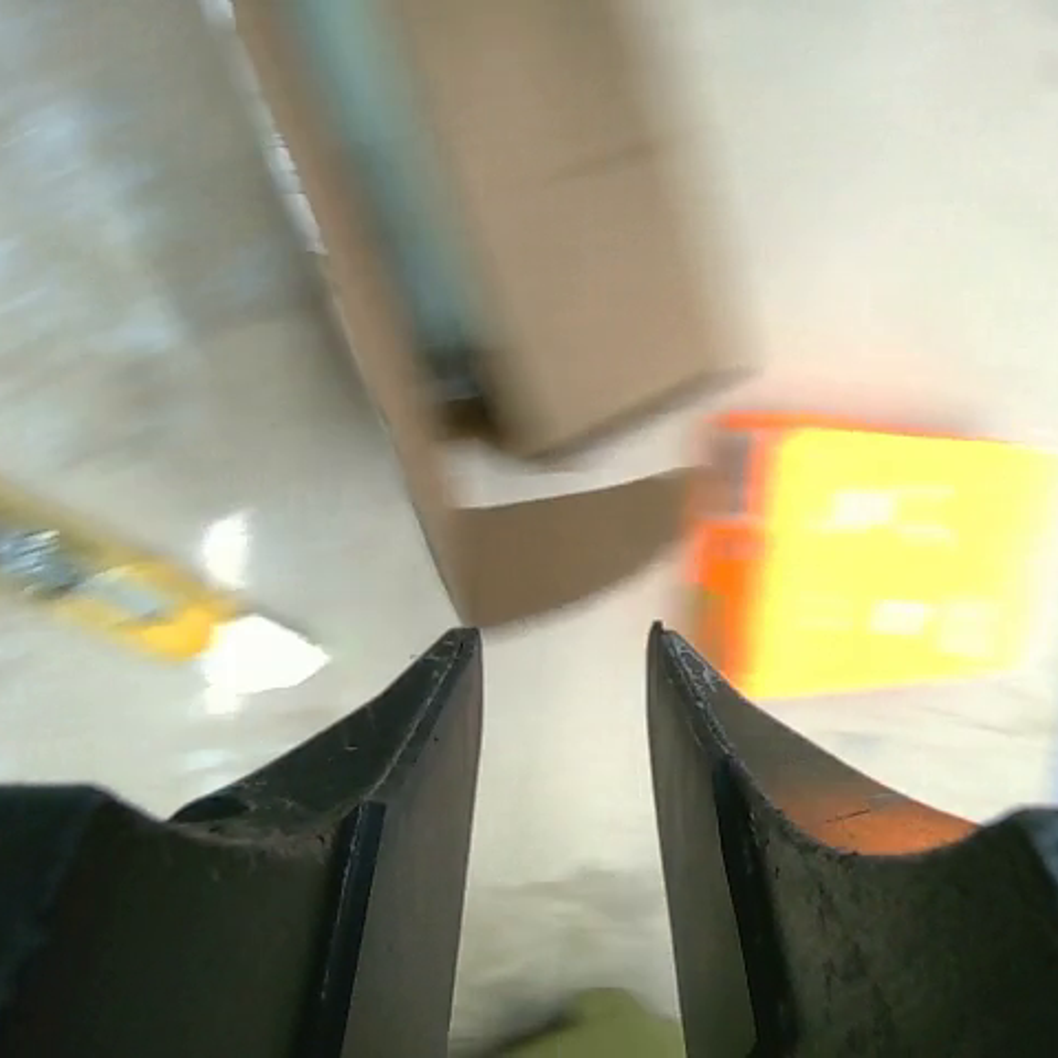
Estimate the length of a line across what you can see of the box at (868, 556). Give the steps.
Real size ≈ 10.6 cm
Endpoints: (852, 687), (885, 432)
Size in the image = √((885 − 852)² + (687 − 432)²) = 257 px
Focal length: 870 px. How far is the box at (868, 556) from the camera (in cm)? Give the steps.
Distance from the camera = focal length × real size / size in the image = 870 × 10.6 / 257 = 35.9 cm
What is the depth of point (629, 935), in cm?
39.1
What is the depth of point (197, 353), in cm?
25.4
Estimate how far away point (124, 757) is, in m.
0.269
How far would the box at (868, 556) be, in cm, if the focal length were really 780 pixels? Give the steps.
Distance from the camera = focal length × real size / size in the image = 780 × 10.6 / 257 = 32.2 cm
